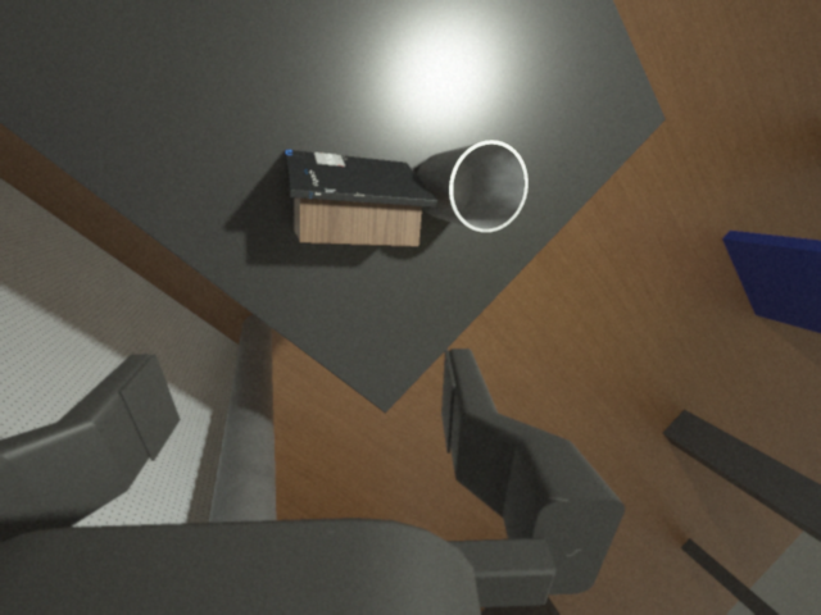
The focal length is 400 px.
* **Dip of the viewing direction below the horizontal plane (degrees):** 64 deg
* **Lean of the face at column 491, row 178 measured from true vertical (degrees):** 2 deg
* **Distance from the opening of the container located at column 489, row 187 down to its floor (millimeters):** 99 millimeters
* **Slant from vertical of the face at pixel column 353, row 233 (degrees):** 90 deg
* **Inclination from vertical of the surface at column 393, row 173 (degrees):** 21 deg
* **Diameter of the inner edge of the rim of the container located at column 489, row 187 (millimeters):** 73 millimeters
